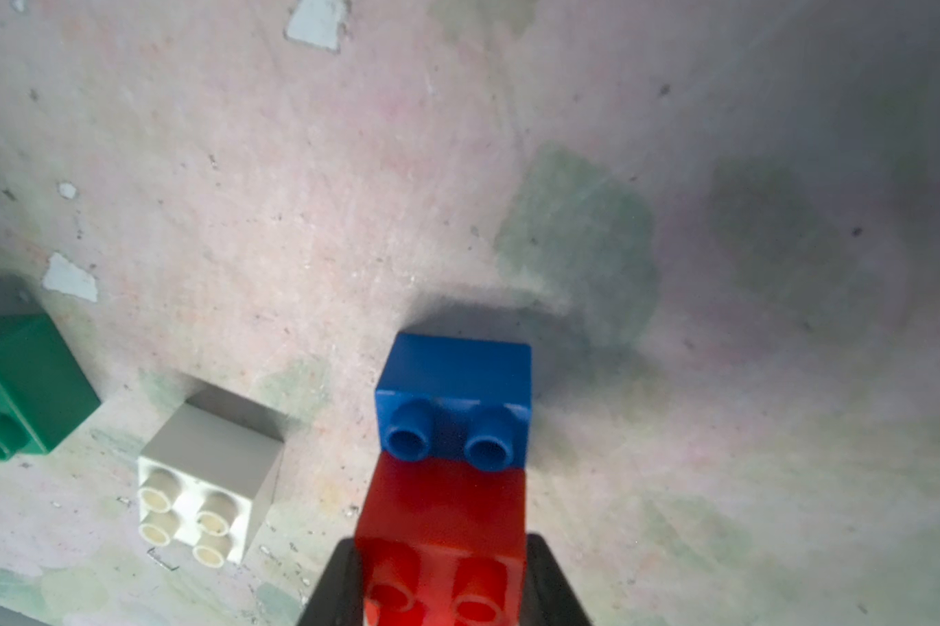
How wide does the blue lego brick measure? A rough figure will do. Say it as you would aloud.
three centimetres
